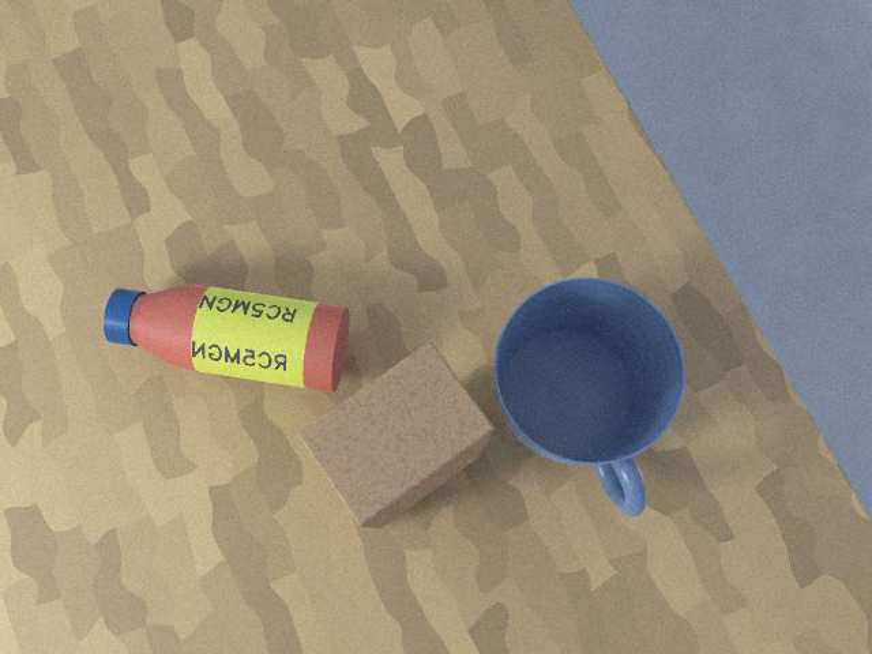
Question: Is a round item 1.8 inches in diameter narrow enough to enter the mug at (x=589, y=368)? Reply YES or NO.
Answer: YES

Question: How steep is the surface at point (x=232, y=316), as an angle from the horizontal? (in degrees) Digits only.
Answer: 10

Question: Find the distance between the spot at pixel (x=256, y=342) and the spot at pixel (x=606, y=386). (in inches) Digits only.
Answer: 7.5

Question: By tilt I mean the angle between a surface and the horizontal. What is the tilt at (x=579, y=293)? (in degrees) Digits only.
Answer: 85

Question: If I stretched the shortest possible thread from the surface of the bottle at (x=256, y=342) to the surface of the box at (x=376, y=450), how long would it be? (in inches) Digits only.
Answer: 1.1

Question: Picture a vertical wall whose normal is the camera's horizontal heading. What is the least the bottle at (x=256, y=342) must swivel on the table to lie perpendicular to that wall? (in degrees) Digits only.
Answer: 82

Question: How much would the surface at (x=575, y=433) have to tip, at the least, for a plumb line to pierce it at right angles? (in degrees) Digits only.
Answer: 0

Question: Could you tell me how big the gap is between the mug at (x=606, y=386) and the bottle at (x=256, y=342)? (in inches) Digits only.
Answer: 3.2

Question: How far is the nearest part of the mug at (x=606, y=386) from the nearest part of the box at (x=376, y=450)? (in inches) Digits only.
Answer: 0.6

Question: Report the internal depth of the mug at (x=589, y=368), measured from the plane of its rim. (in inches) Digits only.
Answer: 2.8

